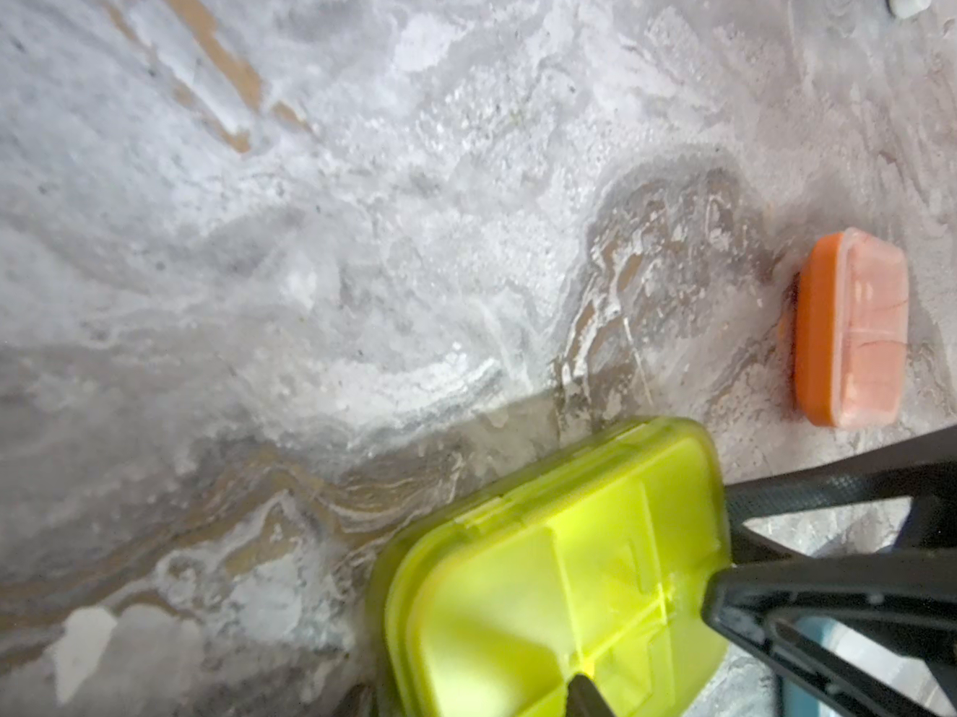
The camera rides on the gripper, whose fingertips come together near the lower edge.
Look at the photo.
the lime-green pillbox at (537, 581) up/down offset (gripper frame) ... 2.2 cm up
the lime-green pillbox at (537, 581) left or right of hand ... right
